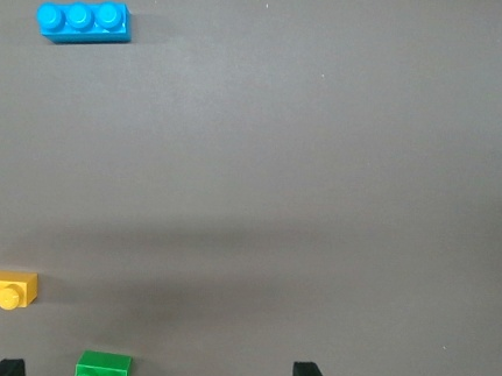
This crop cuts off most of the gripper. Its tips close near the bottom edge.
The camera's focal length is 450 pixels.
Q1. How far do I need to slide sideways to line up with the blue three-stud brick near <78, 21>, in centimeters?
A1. 10.9 centimeters to the left

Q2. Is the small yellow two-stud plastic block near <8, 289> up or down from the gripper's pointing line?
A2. Down

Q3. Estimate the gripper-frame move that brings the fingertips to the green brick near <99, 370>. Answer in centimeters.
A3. 10.0 centimeters to the left, 17.7 centimeters down and 36.6 centimeters forward

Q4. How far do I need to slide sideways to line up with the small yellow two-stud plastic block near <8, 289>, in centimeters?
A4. 20.2 centimeters to the left

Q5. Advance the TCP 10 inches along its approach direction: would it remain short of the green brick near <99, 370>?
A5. Yes

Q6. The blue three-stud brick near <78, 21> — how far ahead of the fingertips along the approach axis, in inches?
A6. 13.2 inches

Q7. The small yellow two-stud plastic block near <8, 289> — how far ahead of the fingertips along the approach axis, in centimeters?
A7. 35.5 centimeters

